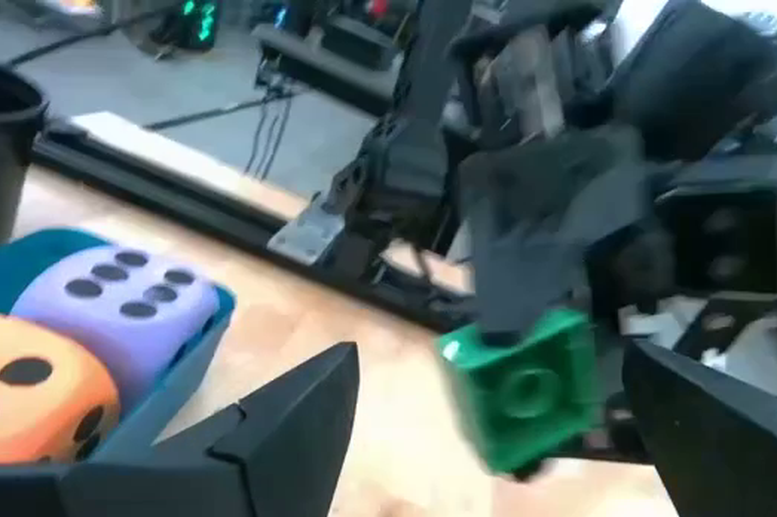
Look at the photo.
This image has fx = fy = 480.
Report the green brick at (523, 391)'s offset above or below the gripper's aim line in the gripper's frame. 13 mm down.
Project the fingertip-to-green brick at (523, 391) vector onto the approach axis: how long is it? About 6 mm.
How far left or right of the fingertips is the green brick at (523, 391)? 10 mm to the right.
